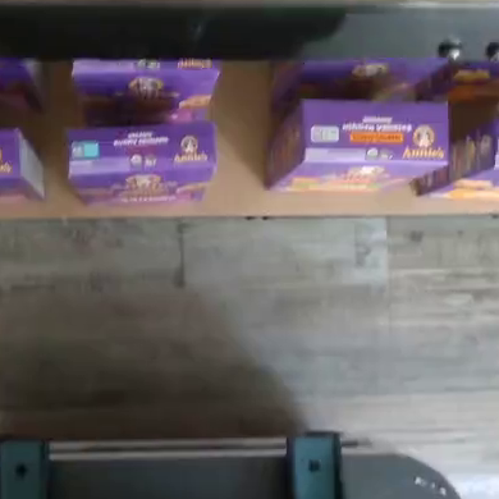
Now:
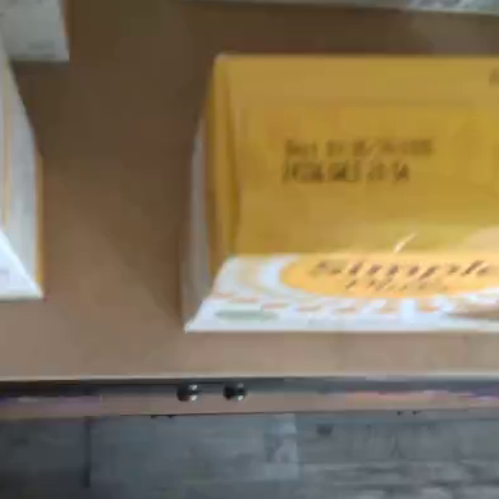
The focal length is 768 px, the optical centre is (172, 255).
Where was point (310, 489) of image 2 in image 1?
[398, 292]
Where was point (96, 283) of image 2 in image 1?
out of view
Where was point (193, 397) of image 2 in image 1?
[455, 58]
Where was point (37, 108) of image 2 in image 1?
out of view
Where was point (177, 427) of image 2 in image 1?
[268, 233]
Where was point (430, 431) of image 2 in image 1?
out of view
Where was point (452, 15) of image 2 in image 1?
out of view
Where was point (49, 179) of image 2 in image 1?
out of view
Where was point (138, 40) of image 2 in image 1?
out of view
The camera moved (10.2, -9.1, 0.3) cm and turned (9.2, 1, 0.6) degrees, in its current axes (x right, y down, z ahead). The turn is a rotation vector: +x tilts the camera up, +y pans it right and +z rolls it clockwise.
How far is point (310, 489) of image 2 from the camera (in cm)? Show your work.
Match in image 1: (398, 292)
Lens distortion: small
Without the rotation = (398, 292) rotated by (-9.2, -1, -0.6) degrees = (389, 415)
Disparity in x = 389 - 310 = 79 px
Pixels from centre = 389 - 172 = 217 px
Depth = (focal length × move right - pixels from centre × move ahead) / disparity = (768 × 10.2 - 217 × 0.3) / 79 = (7833.6 - 65.1) / 79 = 7768.5 / 79 = 98.3 cm
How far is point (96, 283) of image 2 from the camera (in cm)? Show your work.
Match in image 1: out of view, so can't triangulate
Estimated depth ≈ 28.8 cm
